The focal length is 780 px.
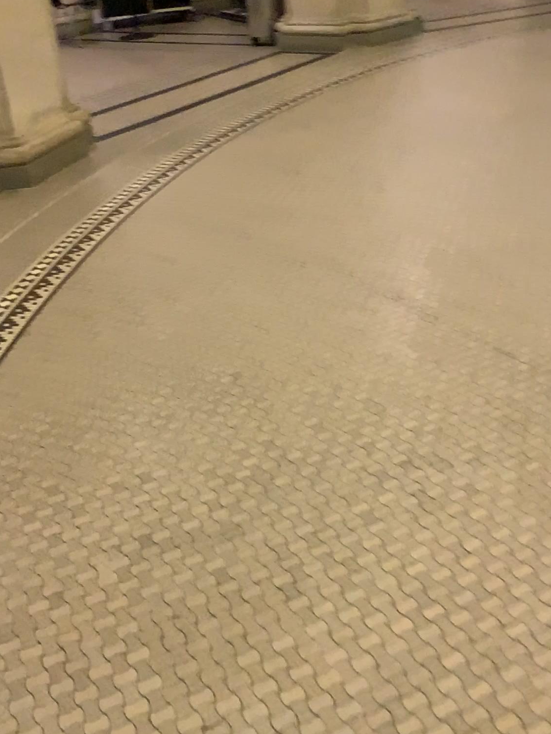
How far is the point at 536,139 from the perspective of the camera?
15.0ft

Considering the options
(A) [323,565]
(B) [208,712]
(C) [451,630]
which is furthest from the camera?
(A) [323,565]

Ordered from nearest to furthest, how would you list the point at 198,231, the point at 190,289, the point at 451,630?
the point at 451,630, the point at 190,289, the point at 198,231

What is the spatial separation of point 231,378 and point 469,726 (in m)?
1.35

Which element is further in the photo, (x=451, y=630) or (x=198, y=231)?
(x=198, y=231)

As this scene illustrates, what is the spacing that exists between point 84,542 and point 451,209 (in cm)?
253

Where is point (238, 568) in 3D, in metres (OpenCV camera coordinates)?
(-0.08, 0.46, 1.76)

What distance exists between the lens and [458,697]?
4.73ft

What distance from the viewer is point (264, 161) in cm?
450

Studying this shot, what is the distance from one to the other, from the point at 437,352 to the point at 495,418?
0.41m

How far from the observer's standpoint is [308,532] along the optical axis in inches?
73.1

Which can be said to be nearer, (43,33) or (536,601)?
(536,601)

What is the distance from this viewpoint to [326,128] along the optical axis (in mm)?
4975

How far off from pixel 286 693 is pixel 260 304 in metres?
1.71

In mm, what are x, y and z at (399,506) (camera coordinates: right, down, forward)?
(307, 344, 1915)

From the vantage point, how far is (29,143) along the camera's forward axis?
454 centimetres

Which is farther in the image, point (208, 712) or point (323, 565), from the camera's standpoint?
point (323, 565)

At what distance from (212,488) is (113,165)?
3147 mm

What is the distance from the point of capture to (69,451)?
2182mm

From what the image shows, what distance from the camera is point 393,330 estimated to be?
8.88 ft

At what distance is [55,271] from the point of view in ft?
11.0

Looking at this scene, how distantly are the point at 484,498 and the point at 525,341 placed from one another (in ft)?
2.73

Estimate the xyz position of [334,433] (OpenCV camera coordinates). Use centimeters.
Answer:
(16, 19, 219)
